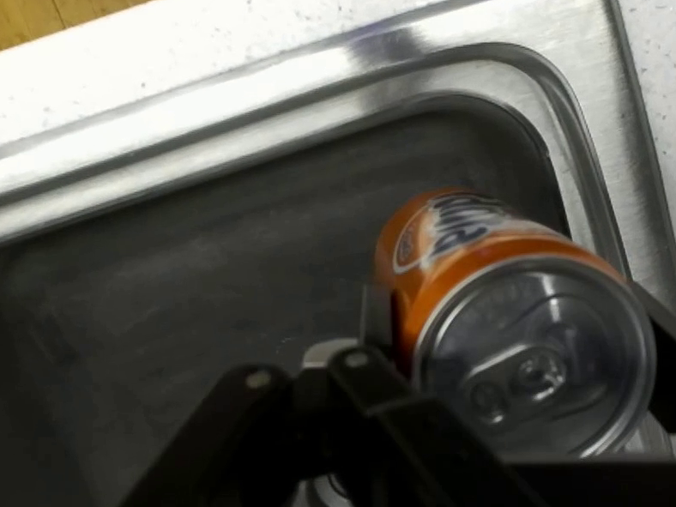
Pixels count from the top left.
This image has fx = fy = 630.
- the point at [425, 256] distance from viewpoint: 16.0 cm
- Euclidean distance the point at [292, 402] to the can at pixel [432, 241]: 6.5 cm
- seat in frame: Nope
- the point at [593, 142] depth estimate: 30.0 cm
